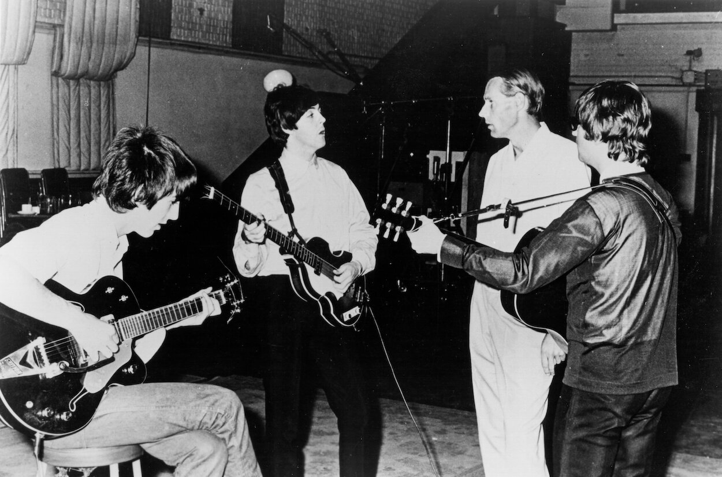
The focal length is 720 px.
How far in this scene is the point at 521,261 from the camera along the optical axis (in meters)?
2.42

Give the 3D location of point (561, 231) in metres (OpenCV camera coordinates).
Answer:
(0.65, -0.02, 2.34)

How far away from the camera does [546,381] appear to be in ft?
10.3

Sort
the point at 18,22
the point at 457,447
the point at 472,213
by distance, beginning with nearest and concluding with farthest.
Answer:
the point at 472,213
the point at 457,447
the point at 18,22

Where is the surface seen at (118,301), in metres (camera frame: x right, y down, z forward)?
(-0.88, 0.23, 2.62)

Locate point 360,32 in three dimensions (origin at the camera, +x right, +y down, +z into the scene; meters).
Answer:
(-0.01, -3.31, 11.59)

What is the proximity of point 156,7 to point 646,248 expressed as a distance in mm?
7706

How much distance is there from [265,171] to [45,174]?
4.54 metres

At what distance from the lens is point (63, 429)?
2381 mm

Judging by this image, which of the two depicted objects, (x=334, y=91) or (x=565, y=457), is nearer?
(x=565, y=457)

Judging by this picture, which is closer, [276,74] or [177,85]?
[276,74]

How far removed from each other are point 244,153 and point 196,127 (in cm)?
97

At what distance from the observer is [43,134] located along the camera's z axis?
7605mm

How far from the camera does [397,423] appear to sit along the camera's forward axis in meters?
4.75

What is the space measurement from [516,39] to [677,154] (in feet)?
14.5

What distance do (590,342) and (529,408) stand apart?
2.73 ft

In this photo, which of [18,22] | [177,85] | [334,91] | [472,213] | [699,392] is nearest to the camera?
[472,213]

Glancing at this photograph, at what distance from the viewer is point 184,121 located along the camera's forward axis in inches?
355

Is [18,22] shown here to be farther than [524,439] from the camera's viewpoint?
Yes

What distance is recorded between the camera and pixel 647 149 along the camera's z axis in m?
2.50

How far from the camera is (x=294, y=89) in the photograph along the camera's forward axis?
345 centimetres

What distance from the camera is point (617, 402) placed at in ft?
7.74

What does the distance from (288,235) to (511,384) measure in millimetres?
1201
